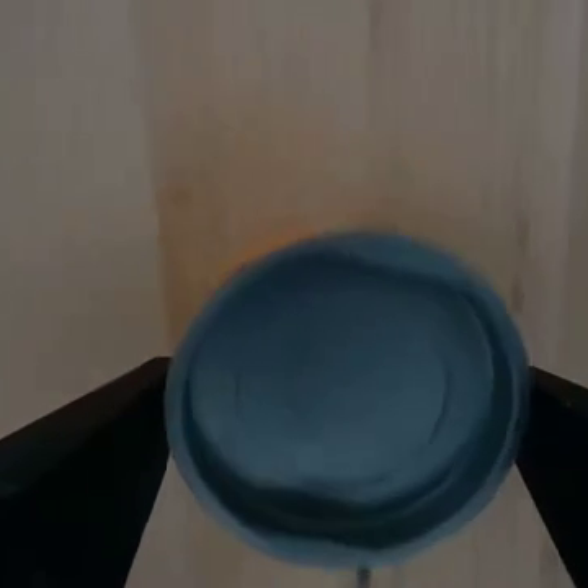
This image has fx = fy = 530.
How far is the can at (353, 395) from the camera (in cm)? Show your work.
Actual size ≈ 5.9 cm
Edges: (245, 537), (456, 262)
Size in the image = √((456 - 245)² + (537 - 262)²) = 347 px
Depth = focal length × actual size / size in the image = 530 × 5.9 / 347 = 9.0 cm
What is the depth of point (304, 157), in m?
0.114
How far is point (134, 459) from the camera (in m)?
0.084
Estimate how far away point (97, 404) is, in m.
0.082
